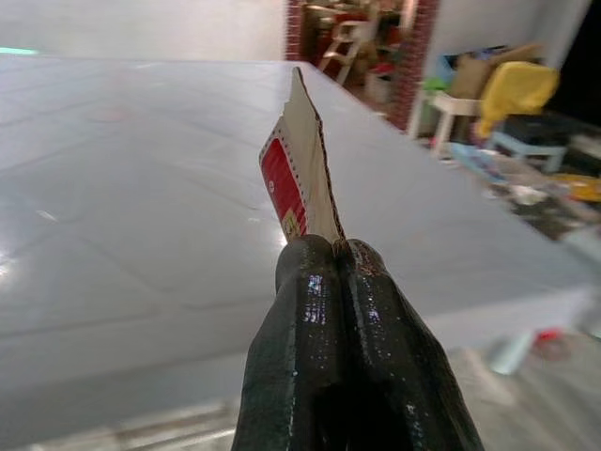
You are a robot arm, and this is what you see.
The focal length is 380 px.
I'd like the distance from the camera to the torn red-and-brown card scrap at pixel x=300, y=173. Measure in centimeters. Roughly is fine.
15 centimetres.
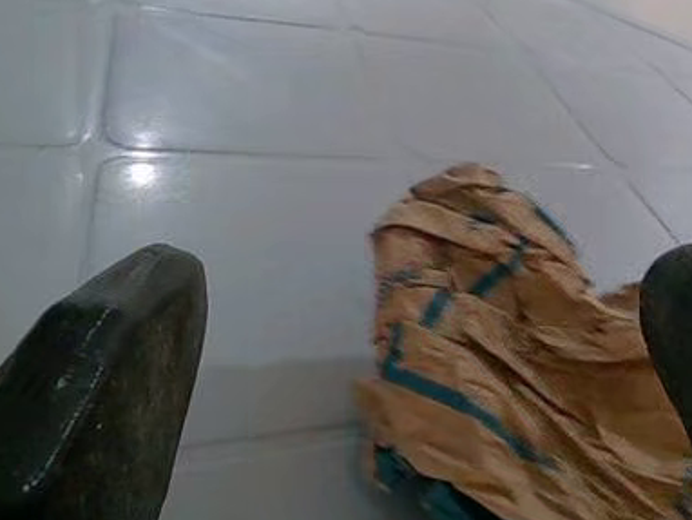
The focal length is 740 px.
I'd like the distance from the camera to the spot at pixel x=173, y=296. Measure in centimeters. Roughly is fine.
9 centimetres.
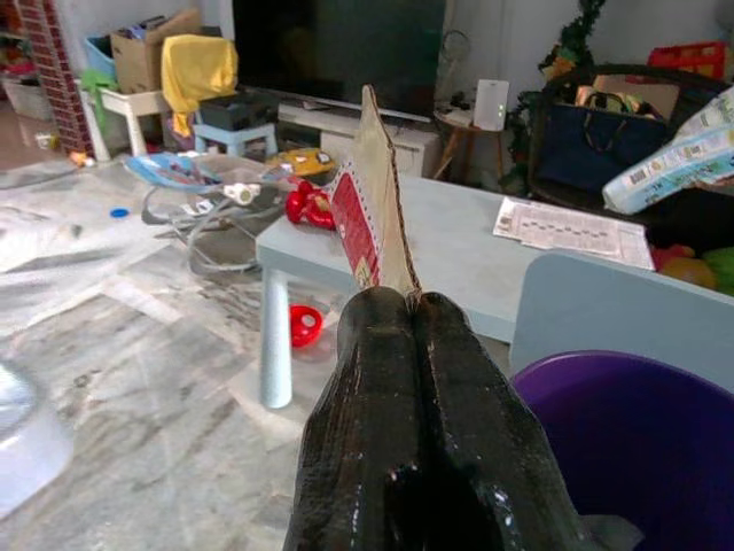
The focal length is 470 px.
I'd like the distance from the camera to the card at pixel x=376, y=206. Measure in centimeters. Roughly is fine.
14 centimetres.
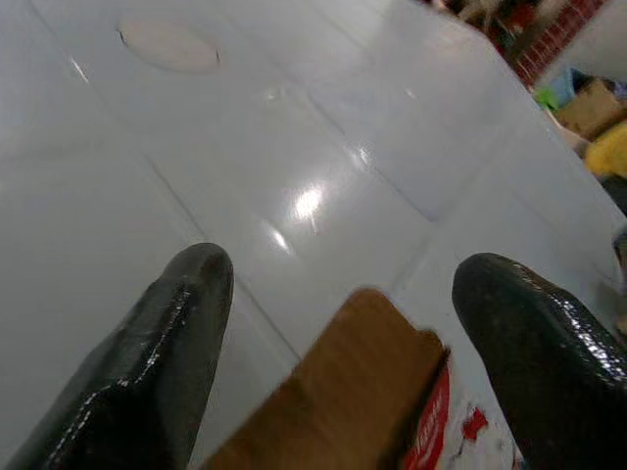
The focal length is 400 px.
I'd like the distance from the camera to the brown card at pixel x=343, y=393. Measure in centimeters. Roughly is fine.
11 centimetres.
